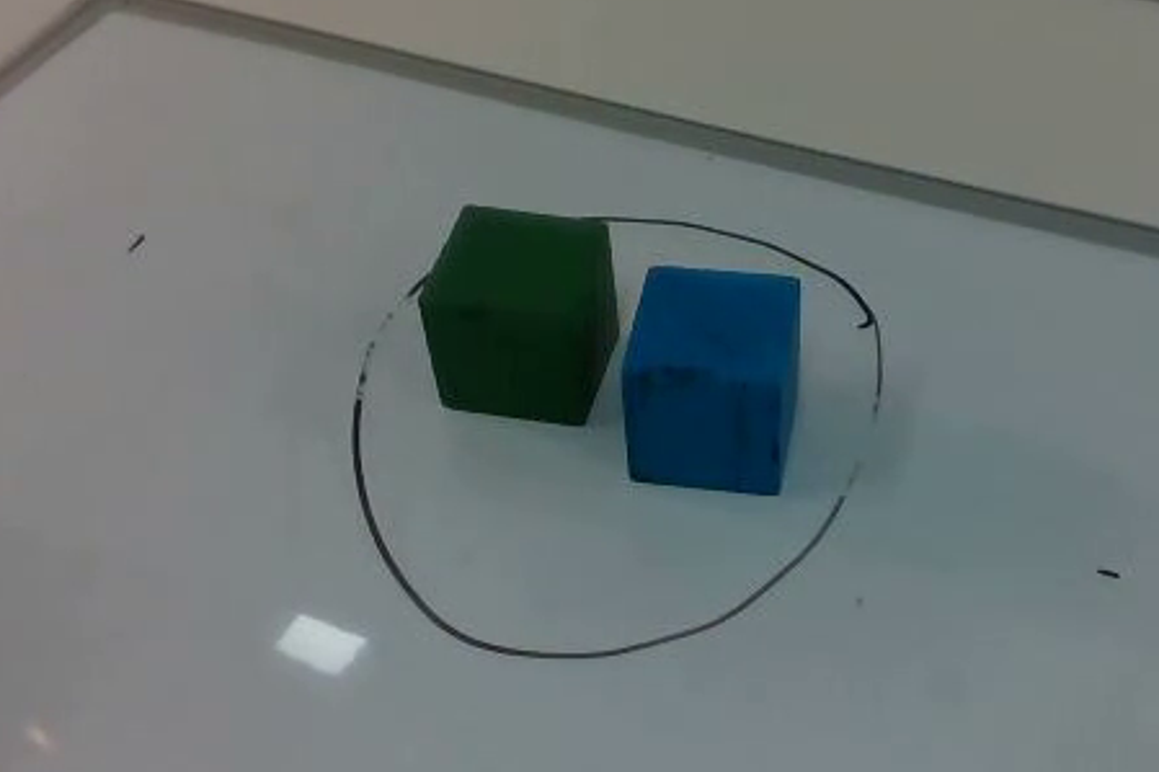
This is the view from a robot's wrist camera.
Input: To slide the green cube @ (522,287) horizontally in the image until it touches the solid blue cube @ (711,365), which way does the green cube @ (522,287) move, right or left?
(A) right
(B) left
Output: (A)
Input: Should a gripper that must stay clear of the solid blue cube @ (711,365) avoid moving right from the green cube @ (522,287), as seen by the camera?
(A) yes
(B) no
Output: (A)
